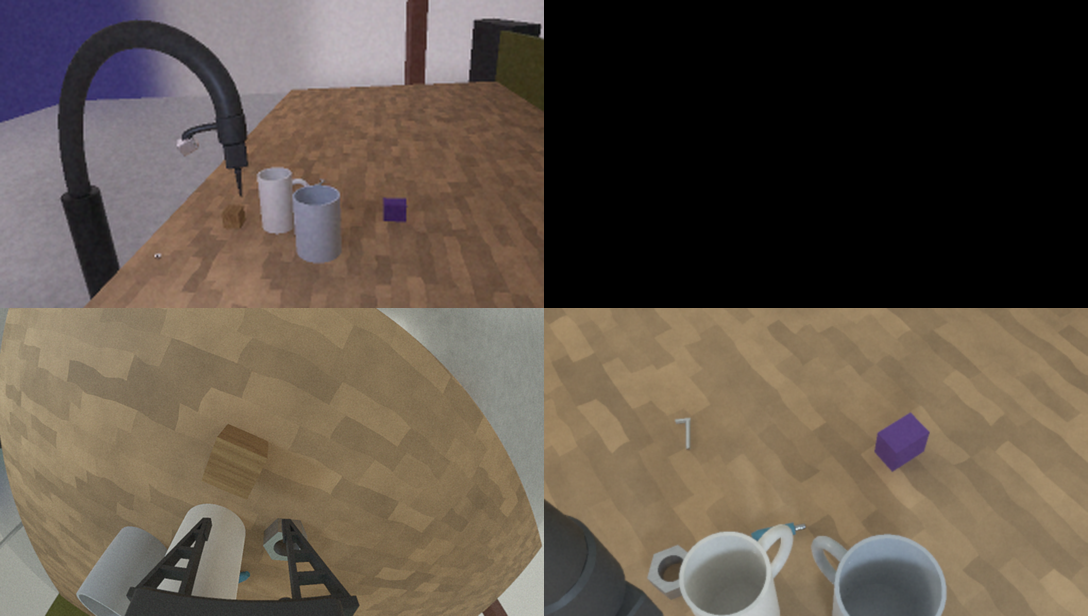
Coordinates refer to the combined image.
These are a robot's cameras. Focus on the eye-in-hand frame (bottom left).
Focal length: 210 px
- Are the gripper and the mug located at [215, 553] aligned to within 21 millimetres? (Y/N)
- N.
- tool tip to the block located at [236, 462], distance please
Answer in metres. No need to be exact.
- 0.04 metres.
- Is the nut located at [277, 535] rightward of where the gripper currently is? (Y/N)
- Y.
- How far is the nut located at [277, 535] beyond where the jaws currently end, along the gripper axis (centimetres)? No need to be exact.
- 4 centimetres.
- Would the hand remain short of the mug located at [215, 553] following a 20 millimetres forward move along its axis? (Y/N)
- N.
